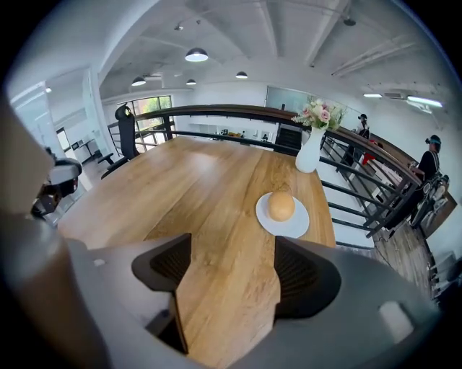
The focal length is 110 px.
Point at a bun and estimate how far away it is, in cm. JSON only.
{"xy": [281, 206], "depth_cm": 23.9}
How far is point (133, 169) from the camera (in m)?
0.430
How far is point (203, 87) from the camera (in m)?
4.974
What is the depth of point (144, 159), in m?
0.506
